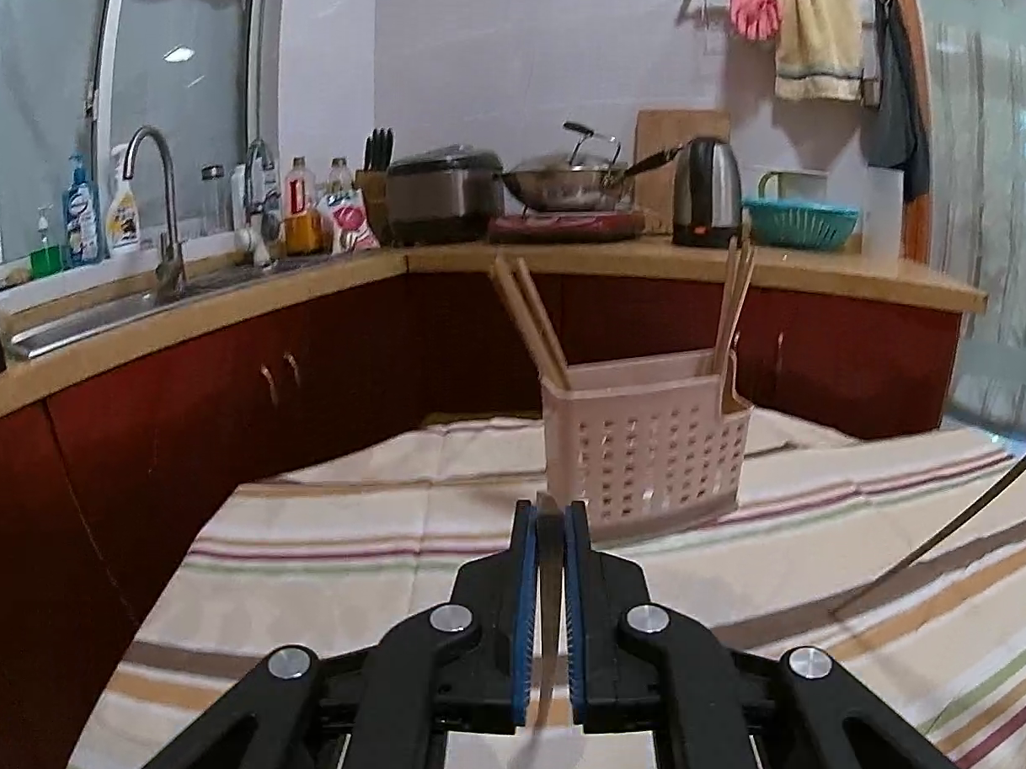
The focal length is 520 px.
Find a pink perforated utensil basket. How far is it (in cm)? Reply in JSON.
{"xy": [643, 440], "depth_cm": 40.9}
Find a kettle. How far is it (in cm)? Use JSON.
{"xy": [708, 194], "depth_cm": 92.4}
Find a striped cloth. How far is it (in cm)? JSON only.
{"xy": [366, 536], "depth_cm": 45.3}
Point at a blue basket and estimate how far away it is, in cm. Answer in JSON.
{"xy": [793, 224], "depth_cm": 100.4}
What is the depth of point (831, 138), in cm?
111.1
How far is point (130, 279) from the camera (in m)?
0.90
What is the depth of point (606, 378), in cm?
44.8
